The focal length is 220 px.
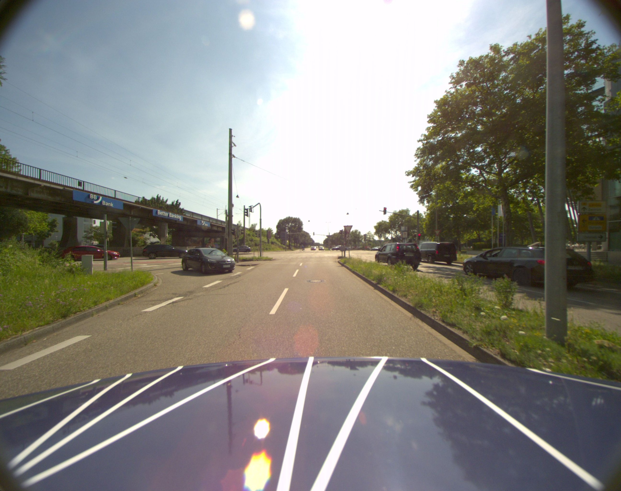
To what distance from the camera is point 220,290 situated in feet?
27.9

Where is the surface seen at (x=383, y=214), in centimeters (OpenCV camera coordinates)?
(847, -392, 2568)

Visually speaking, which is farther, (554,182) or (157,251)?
(157,251)

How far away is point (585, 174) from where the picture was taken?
45.8 feet

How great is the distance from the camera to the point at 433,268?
603 inches

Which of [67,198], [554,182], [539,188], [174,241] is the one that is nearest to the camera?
[554,182]

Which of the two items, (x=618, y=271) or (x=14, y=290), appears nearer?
(x=14, y=290)

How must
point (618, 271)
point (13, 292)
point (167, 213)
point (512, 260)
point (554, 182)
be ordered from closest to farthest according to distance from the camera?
1. point (554, 182)
2. point (13, 292)
3. point (512, 260)
4. point (618, 271)
5. point (167, 213)

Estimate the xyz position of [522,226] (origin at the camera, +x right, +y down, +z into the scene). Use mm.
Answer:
(66478, -6808, 68676)

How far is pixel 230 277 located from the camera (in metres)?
11.6

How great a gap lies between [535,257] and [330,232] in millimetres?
68106

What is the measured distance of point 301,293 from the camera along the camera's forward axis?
7.60 metres

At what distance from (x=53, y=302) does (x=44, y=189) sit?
21.4m

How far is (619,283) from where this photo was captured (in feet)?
30.5

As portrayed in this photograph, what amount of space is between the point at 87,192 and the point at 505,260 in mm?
33232

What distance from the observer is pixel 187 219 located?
38.9 metres

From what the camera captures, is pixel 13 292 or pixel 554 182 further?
pixel 13 292

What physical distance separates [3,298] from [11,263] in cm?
528

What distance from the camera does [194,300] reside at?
693cm

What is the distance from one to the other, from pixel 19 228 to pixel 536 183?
70.5 m

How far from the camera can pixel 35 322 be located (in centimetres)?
418

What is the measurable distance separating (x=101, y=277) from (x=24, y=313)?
699 cm

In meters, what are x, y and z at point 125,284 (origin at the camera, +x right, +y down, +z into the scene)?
(-6.73, 1.31, 7.87)
